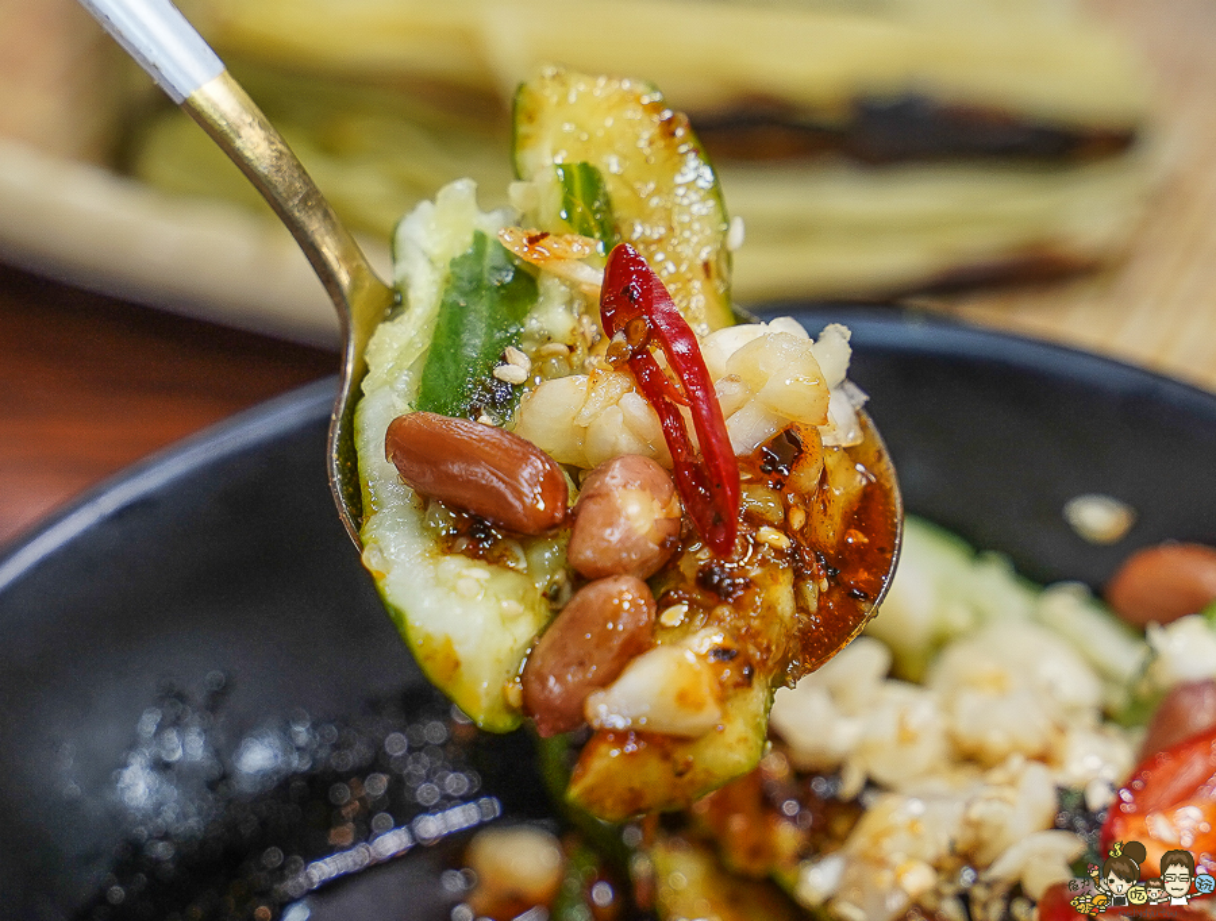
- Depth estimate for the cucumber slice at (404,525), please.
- 12.3 centimeters or so.
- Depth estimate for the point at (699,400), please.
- 11.8 centimeters or so.
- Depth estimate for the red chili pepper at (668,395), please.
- 12.1 centimeters or so.
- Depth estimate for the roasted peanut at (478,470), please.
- 11.7 centimeters or so.
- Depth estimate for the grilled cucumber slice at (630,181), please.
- 14.1 centimeters or so.
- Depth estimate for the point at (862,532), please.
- 13.1 centimeters or so.
